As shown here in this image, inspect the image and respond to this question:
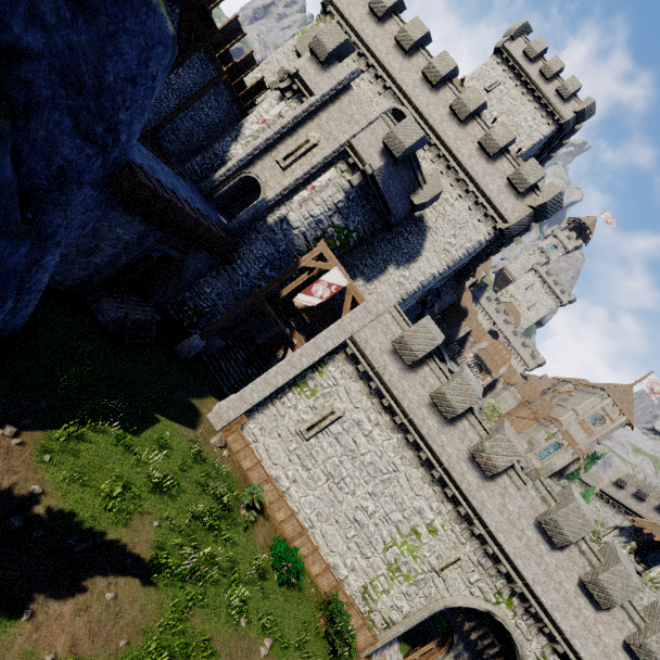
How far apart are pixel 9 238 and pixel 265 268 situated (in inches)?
516

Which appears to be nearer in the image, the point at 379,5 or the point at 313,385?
the point at 313,385

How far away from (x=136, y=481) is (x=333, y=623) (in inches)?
428

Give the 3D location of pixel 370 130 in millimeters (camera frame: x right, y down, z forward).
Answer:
(2244, -10890, 18913)

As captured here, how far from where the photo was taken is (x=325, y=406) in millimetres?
17206

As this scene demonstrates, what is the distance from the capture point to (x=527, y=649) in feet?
51.3

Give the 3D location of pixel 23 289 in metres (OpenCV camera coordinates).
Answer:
(-8.66, -1.15, 9.96)

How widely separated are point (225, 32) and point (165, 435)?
63.8ft

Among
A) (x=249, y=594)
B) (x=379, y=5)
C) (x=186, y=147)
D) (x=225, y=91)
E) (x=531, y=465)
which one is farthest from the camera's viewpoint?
(x=531, y=465)

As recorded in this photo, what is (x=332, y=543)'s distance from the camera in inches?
668

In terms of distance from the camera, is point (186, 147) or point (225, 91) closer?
point (225, 91)

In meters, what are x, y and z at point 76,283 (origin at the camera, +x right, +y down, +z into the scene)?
(-10.26, -1.87, 14.25)

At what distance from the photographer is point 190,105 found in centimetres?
1852

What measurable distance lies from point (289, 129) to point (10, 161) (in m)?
15.4

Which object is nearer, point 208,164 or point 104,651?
point 104,651

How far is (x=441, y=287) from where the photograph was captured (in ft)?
137

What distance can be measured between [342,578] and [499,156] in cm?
2573

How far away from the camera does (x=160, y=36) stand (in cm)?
921

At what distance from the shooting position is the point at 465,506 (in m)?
15.8

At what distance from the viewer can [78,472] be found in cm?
998

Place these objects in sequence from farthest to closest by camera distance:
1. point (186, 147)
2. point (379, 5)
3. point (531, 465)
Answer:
point (531, 465)
point (379, 5)
point (186, 147)

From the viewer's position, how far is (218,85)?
731 inches

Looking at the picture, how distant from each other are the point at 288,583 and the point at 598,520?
38.8 m
